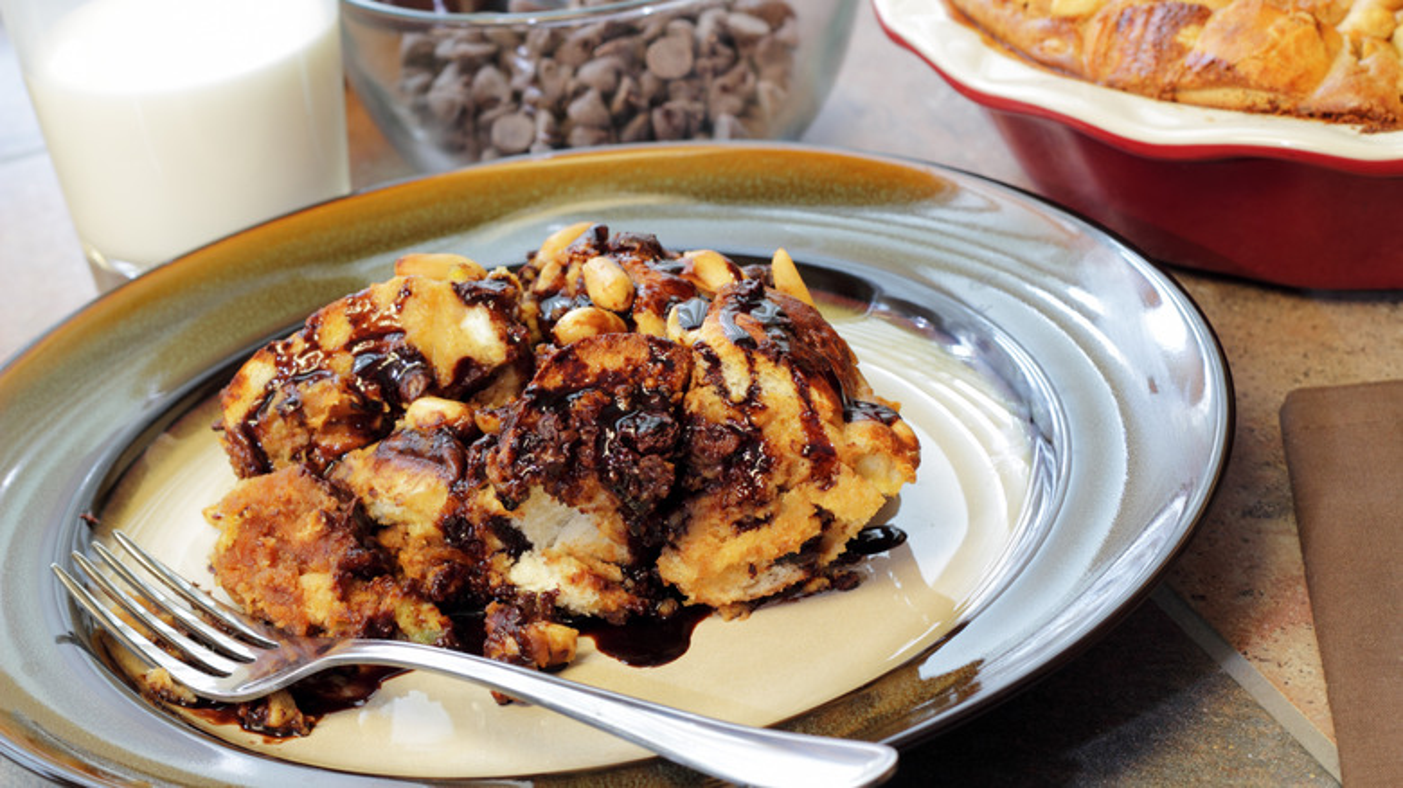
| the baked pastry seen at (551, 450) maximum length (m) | 0.147 |
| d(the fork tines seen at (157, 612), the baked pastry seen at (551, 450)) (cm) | 9.8 |
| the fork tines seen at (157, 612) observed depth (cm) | 43.2 |
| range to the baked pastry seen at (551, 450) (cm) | 40.4 |
